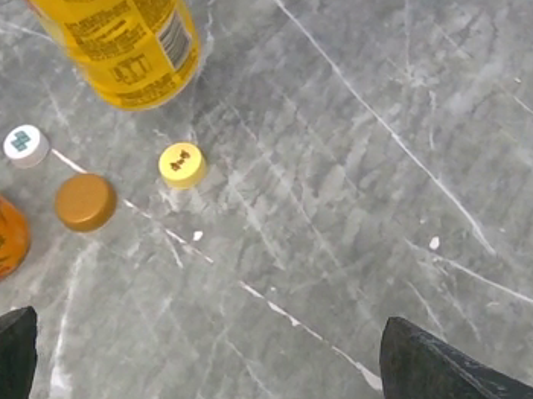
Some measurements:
[INFO] the small round yellow screw cap @ 181,160 est. width: 0.03 m
